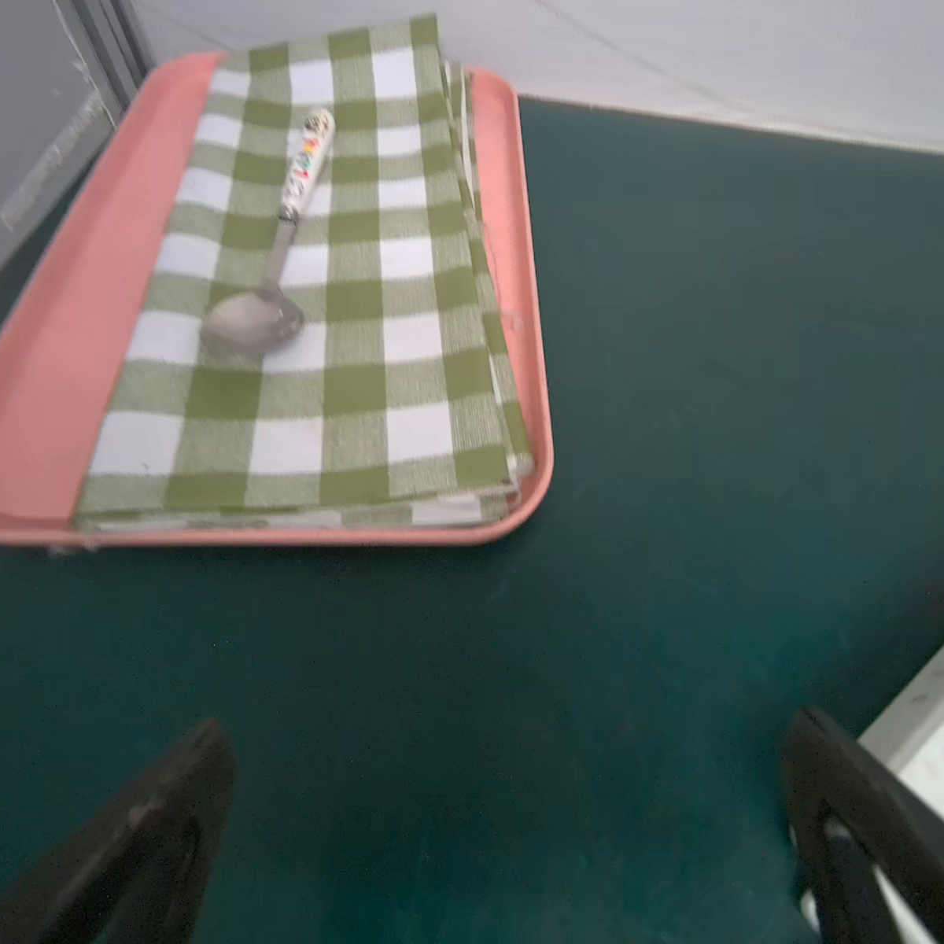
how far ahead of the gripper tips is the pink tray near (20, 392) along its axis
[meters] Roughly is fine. ~0.14 m
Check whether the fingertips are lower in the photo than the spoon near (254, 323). yes
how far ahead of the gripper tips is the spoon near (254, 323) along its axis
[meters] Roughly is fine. ~0.16 m
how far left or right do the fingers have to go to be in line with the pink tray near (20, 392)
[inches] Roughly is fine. left: 7 in
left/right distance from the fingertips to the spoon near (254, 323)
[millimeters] left: 97 mm
